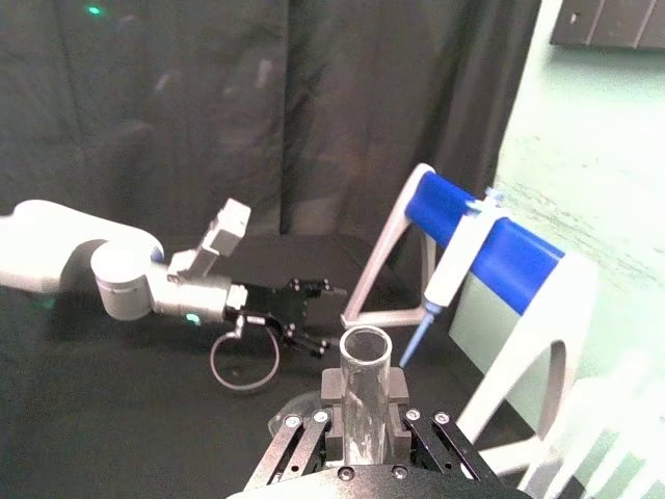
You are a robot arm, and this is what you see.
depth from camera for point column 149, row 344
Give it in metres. ~0.566 m
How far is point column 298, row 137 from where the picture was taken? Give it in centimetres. ~84.6 cm
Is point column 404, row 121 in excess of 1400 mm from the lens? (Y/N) N
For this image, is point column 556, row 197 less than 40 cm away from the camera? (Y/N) N
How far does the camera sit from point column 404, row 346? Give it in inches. ~25.7 in
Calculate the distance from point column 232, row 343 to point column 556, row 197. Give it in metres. ~0.674 m
